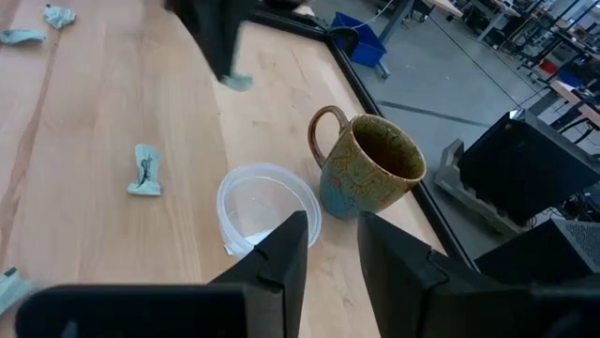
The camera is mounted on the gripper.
Which side would I find the mug on relative to my fingers, left or right?
Right.
how far do I still have to push forward to be even with the mug
A rough figure will do.
187 millimetres.
